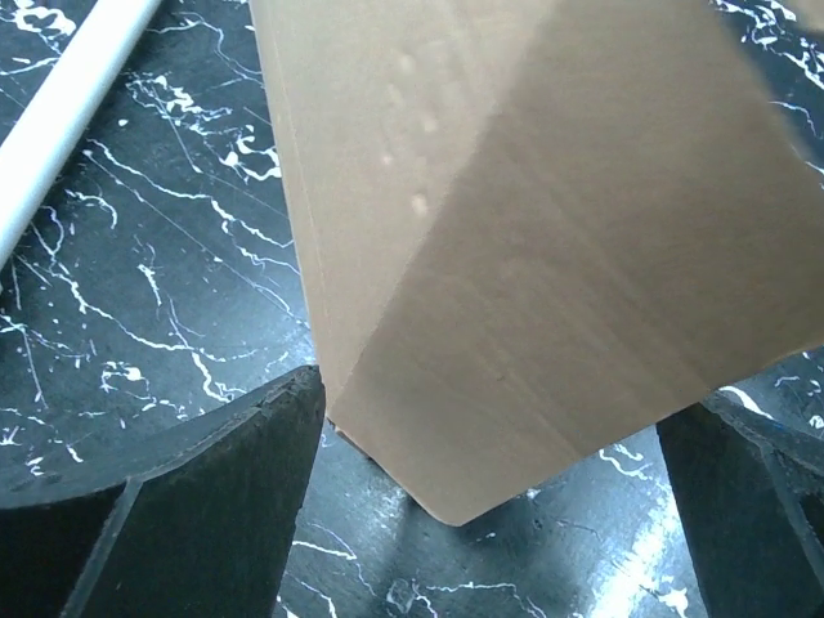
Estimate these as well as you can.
Q: How far does the white pipe at [4, 198] sit from the gripper fingertips?
A: 285 millimetres
